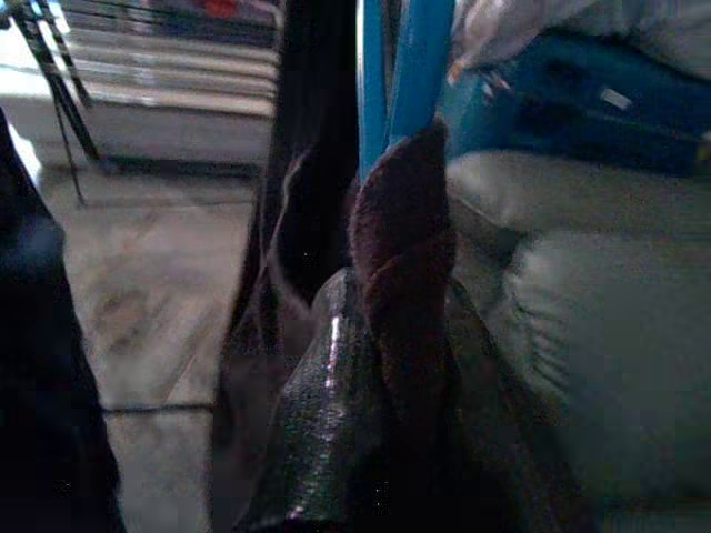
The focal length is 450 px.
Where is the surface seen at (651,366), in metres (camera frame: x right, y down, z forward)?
(0.230, 0.083, 0.350)

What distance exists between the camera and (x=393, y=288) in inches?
2.32

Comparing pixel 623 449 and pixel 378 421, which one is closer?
pixel 378 421

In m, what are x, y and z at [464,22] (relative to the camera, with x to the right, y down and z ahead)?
(0.160, -0.351, 0.663)

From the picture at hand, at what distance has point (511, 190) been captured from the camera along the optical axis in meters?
0.558

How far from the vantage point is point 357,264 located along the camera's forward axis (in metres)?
0.065

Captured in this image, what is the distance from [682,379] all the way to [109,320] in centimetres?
98.4

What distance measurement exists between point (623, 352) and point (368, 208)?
366 mm

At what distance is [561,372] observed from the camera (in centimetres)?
35.3

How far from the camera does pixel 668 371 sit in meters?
0.351

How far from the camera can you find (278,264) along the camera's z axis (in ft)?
0.405

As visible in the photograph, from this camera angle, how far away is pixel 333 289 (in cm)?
7.4

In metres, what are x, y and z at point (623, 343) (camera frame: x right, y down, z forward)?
(0.211, 0.066, 0.355)

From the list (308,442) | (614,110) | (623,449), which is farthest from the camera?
(614,110)

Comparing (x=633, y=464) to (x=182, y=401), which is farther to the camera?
(x=182, y=401)

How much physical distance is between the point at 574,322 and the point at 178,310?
863mm

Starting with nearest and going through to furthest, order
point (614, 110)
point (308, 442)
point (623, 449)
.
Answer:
point (308, 442), point (623, 449), point (614, 110)

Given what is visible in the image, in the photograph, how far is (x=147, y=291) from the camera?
40.37 inches

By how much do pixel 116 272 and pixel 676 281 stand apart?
106.6 cm

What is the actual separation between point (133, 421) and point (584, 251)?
0.791 meters

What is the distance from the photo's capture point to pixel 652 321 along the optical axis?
14.45 inches

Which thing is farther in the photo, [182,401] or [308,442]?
[182,401]

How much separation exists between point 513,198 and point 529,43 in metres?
0.225
